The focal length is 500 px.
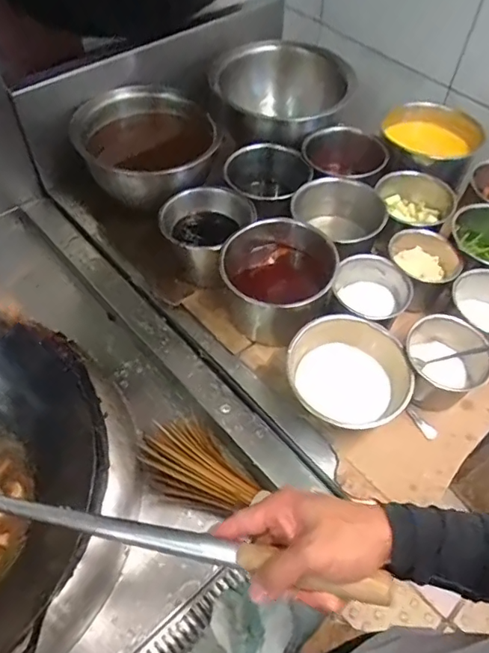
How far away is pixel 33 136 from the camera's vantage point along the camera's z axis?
0.93 metres

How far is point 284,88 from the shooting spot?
42.54 inches

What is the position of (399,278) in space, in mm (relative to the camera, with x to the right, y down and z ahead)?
(241, -75, 769)

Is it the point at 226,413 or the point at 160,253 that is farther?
the point at 160,253

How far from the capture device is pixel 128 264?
0.89 meters

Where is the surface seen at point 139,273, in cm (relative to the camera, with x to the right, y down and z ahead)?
(-18.6, -9.3, 87.7)

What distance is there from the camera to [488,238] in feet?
2.85

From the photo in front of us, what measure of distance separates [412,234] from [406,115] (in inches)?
13.80

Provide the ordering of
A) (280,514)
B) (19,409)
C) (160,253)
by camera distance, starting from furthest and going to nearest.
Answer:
(160,253), (19,409), (280,514)

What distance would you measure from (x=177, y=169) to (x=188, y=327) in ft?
0.90

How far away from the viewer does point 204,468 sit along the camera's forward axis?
704 mm

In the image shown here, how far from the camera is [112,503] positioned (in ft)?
2.20

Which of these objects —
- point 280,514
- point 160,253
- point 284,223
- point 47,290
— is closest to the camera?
point 280,514

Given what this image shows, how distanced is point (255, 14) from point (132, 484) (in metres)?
1.15

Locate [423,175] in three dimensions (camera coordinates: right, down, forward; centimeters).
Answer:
(31.4, -26.4, 86.9)

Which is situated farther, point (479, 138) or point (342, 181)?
point (479, 138)

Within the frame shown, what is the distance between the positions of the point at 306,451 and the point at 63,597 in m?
0.36

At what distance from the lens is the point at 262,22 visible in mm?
1228

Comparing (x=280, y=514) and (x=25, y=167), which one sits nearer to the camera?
(x=280, y=514)

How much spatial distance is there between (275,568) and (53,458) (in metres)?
0.42

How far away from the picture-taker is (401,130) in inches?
42.49

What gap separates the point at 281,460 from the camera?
0.72 metres

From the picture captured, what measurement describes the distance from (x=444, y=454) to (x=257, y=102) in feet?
2.72
